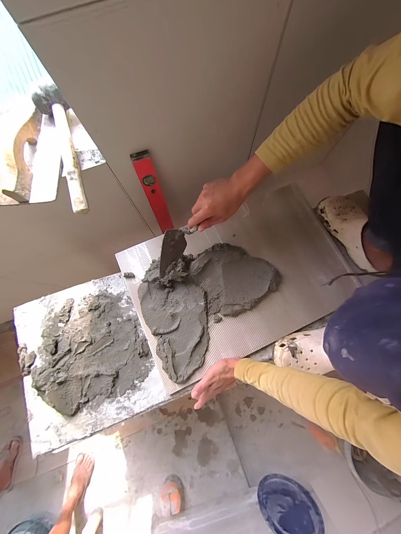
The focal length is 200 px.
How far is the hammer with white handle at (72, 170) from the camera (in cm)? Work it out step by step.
Opposite edges: (42, 85), (88, 211)
Physical size ≈ 30.8 cm
Size in pixels = √((88 - 42)² + (211 - 85)²) = 134 px
Depth = focal length × physical size / size in pixels = 200 × 30.8 / 134 = 46.0 cm
